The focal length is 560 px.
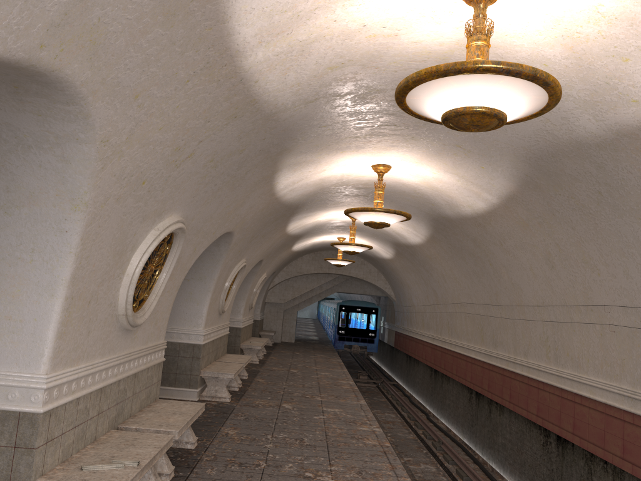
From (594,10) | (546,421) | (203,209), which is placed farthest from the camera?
(546,421)

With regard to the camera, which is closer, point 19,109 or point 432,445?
point 19,109

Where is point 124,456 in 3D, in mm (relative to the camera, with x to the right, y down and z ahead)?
(-1617, 1777, 4575)

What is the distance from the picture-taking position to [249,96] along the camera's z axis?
14.6 ft

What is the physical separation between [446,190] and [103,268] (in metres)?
5.78

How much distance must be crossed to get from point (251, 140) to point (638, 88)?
132 inches

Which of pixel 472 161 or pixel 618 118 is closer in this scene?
pixel 618 118

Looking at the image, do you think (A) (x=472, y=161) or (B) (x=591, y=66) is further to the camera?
(A) (x=472, y=161)

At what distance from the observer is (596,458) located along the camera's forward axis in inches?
283

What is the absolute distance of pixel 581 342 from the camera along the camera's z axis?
295 inches

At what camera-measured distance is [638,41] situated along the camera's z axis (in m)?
3.70

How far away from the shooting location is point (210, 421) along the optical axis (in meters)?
8.27

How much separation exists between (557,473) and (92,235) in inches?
295

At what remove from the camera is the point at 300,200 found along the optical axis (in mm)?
10029

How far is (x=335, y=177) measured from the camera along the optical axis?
897 cm

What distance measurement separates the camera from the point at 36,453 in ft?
12.6

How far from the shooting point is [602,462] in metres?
7.03

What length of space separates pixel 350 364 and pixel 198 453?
22.5 meters

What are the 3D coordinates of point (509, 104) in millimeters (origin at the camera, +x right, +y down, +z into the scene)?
(1120, -805, 3283)

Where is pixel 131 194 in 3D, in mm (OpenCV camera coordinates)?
(-1444, -351, 4235)

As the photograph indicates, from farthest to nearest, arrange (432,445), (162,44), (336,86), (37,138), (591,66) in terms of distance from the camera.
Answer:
(432,445) > (336,86) > (591,66) > (37,138) > (162,44)

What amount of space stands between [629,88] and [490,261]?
6066 millimetres

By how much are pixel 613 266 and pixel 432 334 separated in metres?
10.4
